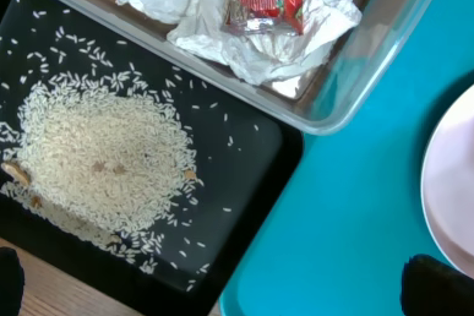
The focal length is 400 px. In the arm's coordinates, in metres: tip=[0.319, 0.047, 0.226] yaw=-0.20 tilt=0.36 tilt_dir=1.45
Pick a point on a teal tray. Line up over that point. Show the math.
Teal tray: pixel (309, 298)
Spot straight below the gripper: (222, 144)
Error right in the image: about 0.075 m
Error up in the image: about -0.131 m
Image right, in the arm's axes = (cos(yaw), sin(yaw)) = (cos(-0.20), sin(-0.20)) = (0.980, -0.199)
Image up, in the arm's axes = (-sin(yaw), cos(yaw)) = (0.199, 0.980)
Move = error right * image right + error up * image up = 0.075 * (0.980, -0.199) + (-0.131) * (0.199, 0.980) = (0.047, -0.143) m
Goal = tip + move = (0.319, 0.047) + (0.047, -0.143) = (0.366, -0.096) m
Length of the move = sqrt(0.047^2 + (-0.143)^2) = 0.151 m
Lined up before moving (within 0.02 m)? 0.151 >= 0.02, so no
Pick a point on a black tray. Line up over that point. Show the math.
Black tray: pixel (179, 308)
Spot straight below the gripper: (222, 144)
Error right in the image: about -0.034 m
Error up in the image: about -0.134 m
Image right, in the arm's axes = (cos(yaw), sin(yaw)) = (cos(-0.20), sin(-0.20)) = (0.980, -0.199)
Image up, in the arm's axes = (-sin(yaw), cos(yaw)) = (0.199, 0.980)
Move = error right * image right + error up * image up = -0.034 * (0.980, -0.199) + (-0.134) * (0.199, 0.980) = (-0.060, -0.125) m
Goal = tip + move = (0.319, 0.047) + (-0.060, -0.125) = (0.259, -0.078) m
Length of the move = sqrt((-0.060)^2 + (-0.125)^2) = 0.139 m
Lined up before moving (within 0.02 m)? 0.139 >= 0.02, so no
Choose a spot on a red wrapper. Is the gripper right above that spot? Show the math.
Red wrapper: pixel (266, 6)
Spot straight below the gripper: (222, 144)
Error right in the image: about 0.029 m
Error up in the image: about 0.100 m
Image right, in the arm's axes = (cos(yaw), sin(yaw)) = (cos(-0.20), sin(-0.20)) = (0.980, -0.199)
Image up, in the arm's axes = (-sin(yaw), cos(yaw)) = (0.199, 0.980)
Move = error right * image right + error up * image up = 0.029 * (0.980, -0.199) + 0.100 * (0.199, 0.980) = (0.048, 0.092) m
Goal = tip + move = (0.319, 0.047) + (0.048, 0.092) = (0.367, 0.139) m
Length of the move = sqrt(0.048^2 + 0.092^2) = 0.104 m
Lined up (within 0.02 m)? 0.104 >= 0.02, so no
